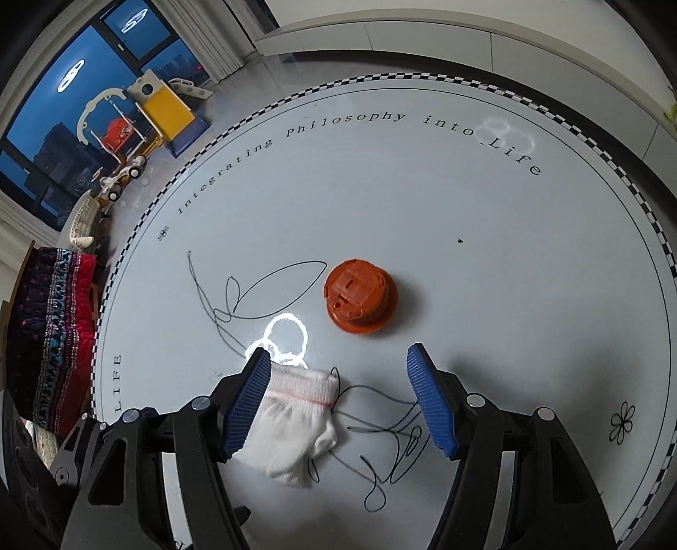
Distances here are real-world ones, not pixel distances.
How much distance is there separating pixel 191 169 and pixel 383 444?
1.473 ft

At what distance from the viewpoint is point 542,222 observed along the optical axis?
0.489 ft

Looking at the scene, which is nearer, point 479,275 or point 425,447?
point 425,447

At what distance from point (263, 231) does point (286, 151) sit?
4.46 inches

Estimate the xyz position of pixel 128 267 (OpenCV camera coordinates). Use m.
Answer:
(-0.337, -0.030, 0.312)

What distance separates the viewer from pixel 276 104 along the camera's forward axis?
33.9 centimetres

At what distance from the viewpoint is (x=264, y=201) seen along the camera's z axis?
24.5 cm

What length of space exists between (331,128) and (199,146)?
1.648m

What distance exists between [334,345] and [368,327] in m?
0.030

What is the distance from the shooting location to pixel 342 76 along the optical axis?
1166 millimetres

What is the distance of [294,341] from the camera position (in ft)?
0.583

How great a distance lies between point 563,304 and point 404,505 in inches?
6.49

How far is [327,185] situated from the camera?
0.225m

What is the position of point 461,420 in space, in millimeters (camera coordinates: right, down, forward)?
(39, 43, 69)

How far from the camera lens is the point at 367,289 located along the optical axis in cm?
14.2

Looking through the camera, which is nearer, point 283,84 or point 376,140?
point 376,140

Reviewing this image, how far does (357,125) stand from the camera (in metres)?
0.249

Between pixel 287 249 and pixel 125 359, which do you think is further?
pixel 125 359

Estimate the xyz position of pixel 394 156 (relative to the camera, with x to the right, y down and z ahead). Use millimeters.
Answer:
(50, -119, 214)

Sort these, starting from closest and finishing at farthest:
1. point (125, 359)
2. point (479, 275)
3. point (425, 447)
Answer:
point (425, 447) < point (479, 275) < point (125, 359)

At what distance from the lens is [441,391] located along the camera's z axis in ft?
0.264

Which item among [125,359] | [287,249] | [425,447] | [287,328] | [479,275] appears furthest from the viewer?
[125,359]

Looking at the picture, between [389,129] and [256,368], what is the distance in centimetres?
25.1
